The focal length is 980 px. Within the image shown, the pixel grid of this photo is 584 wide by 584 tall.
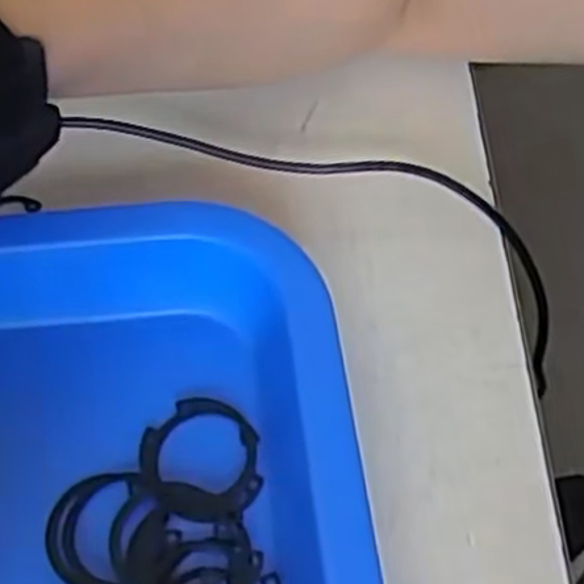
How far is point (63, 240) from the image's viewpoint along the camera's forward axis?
1.011 feet

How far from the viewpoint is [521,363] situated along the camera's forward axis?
0.329m

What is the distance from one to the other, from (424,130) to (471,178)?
0.084ft

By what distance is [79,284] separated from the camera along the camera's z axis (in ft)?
1.044

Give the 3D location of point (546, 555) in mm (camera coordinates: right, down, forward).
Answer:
(72, 75, 301)

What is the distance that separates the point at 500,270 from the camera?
34.7cm

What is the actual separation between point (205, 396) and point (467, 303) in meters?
0.095

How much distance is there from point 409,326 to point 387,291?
0.049ft

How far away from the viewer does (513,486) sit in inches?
12.21

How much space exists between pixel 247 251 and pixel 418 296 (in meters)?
0.068

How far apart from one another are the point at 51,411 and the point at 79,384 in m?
0.012

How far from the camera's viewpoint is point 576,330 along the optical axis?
1.256 m

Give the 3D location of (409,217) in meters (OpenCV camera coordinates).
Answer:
(0.042, -0.027, 0.360)

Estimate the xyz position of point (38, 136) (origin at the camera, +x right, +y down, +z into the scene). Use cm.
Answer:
(-8.2, -5.1, 30.8)

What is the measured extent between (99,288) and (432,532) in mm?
127

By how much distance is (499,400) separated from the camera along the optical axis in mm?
325

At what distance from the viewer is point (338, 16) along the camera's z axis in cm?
33.5

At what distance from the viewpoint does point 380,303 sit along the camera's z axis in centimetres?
34.1
